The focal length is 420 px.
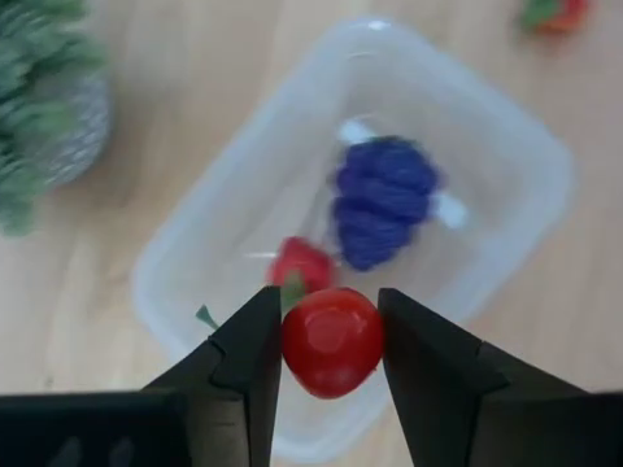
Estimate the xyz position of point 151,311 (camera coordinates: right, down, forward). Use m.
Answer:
(-0.073, 0.035, 0.187)

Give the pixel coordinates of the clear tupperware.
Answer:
[500, 155]

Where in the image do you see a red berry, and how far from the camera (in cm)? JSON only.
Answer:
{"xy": [331, 340], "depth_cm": 9.4}

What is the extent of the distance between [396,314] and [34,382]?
26.1cm

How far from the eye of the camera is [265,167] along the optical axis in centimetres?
20.7

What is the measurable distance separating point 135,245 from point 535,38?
248mm

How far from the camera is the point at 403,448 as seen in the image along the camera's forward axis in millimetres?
217

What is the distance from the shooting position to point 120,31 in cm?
25.9

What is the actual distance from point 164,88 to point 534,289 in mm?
235

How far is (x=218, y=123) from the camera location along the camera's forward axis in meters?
0.245

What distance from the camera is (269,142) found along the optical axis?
19.4cm

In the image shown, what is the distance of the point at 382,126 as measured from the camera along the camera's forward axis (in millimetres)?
229

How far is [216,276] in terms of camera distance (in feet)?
0.782

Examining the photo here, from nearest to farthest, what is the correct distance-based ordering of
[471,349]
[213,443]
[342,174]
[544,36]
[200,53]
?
[213,443]
[471,349]
[342,174]
[544,36]
[200,53]

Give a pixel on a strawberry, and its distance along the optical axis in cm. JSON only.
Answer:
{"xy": [301, 263], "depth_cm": 20.5}

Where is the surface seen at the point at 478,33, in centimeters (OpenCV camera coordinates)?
(8.8, -10.6, 22.5)

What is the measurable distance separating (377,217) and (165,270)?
0.326 feet

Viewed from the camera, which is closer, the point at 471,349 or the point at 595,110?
the point at 471,349

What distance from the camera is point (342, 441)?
0.173m
